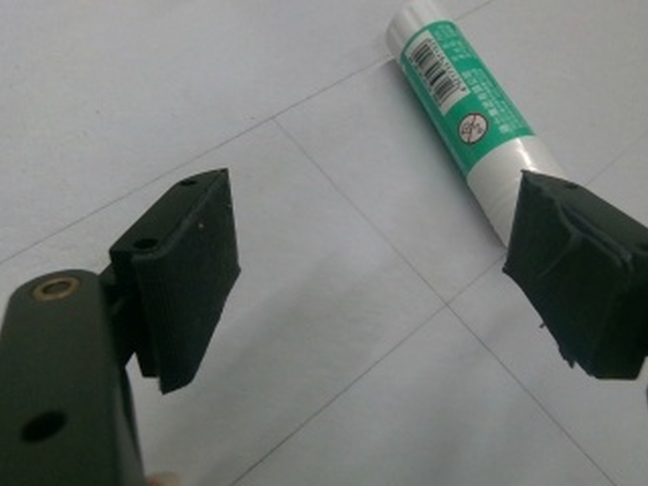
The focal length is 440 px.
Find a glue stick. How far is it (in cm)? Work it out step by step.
Pixel: (497, 148)
Edges: (440, 134), (505, 93)
Size in the image = √((505 − 440)² + (134 − 93)²) = 77 px
True size ≈ 2.4 cm
Depth = focal length × true size / size in the image = 440 × 2.4 / 77 = 13.7 cm
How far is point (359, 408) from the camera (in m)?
0.118
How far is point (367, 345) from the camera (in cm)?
12.6
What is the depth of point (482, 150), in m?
0.136
